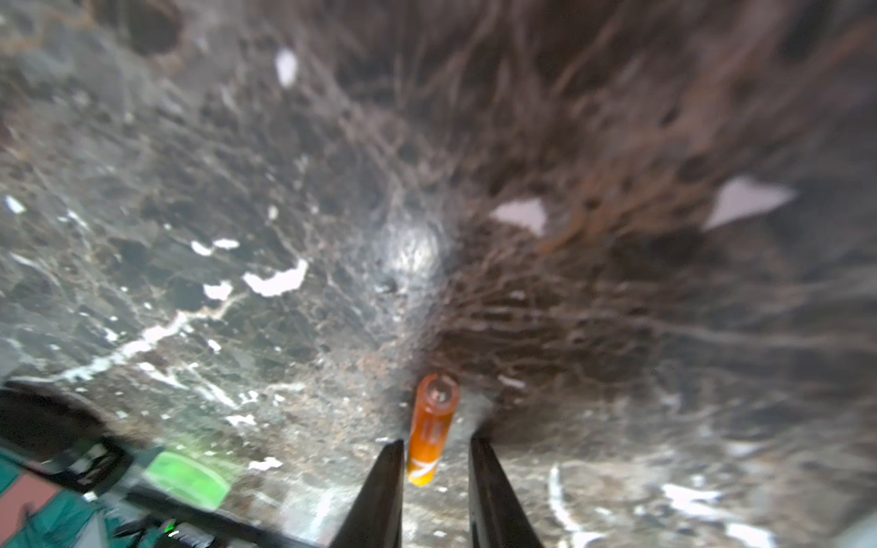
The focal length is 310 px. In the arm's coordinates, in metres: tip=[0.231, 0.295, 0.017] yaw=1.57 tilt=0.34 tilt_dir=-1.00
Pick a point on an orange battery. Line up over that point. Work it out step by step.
Orange battery: at (436, 402)
Where the gripper would land: (431, 459)
Offset right in the picture ≈ 0.001 m
Offset up in the picture ≈ 0.026 m
Picture right, in the arm's axes = (cos(yaw), sin(yaw)) = (cos(1.57), sin(1.57)) = (0.001, 1.000)
Picture up, in the arm's axes = (-sin(yaw), cos(yaw)) = (-1.000, 0.001)
Move = offset right × picture right + offset up × picture up = 0.001 × (0.001, 1.000) + 0.026 × (-1.000, 0.001) = (-0.026, 0.001) m
New position = tip + move = (0.231, 0.295) + (-0.026, 0.001) = (0.205, 0.296) m
Distance to move = √((-0.026)² + 0.001²) = 0.026 m
Lined up before the move (within 0.02 m)? 0.026 ≥ 0.02, so no
